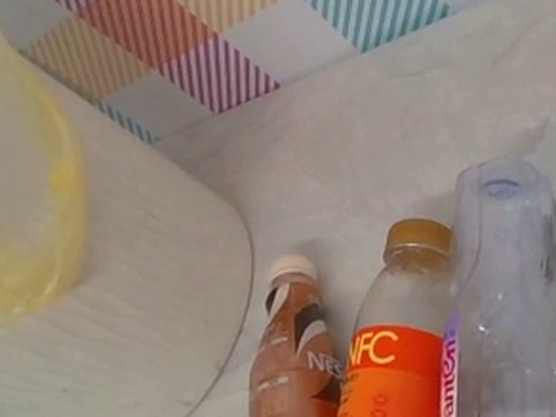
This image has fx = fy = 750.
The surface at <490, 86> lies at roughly 484 millimetres from the camera.
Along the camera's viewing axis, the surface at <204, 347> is 532 millimetres out.
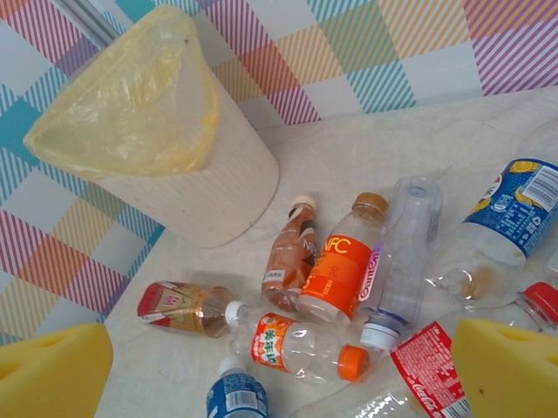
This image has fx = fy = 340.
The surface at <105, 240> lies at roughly 705 millimetres from the camera.
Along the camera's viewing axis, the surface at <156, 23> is 374 millimetres out.
